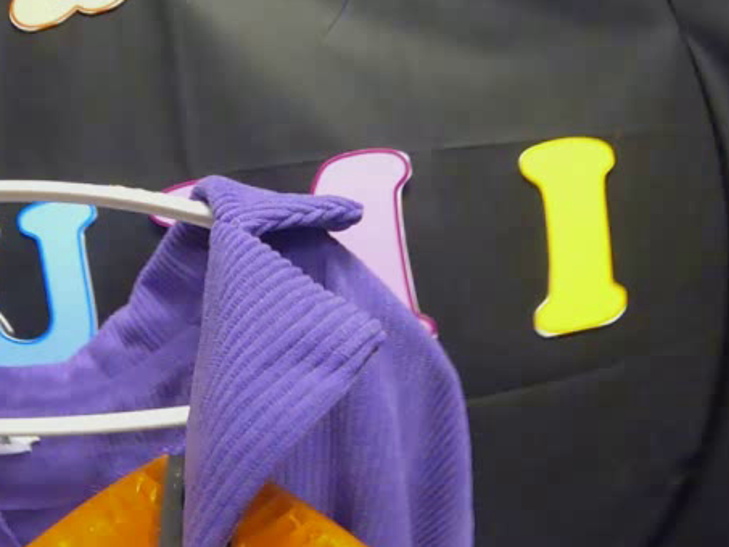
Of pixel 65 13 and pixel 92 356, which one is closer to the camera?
pixel 92 356

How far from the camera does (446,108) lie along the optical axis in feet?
2.19

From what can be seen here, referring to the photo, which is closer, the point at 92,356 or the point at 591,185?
the point at 92,356

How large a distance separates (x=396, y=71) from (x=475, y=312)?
37.6 cm

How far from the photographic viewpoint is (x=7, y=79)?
0.59 m

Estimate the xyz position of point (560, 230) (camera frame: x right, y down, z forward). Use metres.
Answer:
(0.277, -0.058, 0.680)

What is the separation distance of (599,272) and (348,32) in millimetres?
518

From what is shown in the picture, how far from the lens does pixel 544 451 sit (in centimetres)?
68.9

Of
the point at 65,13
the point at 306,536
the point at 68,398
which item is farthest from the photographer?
the point at 65,13

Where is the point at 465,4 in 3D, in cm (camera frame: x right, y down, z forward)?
(18.8, -44.3, 68.1)

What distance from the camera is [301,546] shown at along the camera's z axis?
0.10 metres

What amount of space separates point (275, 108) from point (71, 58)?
1.085ft

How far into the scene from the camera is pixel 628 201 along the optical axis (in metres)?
0.69

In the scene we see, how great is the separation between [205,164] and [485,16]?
1.618 feet

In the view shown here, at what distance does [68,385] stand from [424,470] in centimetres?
14.1

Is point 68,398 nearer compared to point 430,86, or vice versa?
point 68,398

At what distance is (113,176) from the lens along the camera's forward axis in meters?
0.62

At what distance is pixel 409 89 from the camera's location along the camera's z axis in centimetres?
66.4

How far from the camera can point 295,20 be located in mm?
653

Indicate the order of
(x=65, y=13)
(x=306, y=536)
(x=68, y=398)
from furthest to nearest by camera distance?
(x=65, y=13), (x=68, y=398), (x=306, y=536)

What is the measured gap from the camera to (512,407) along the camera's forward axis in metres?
0.68

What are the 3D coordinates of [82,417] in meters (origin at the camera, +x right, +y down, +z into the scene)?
(-0.093, 0.060, 0.153)

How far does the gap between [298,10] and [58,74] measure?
1.241 feet
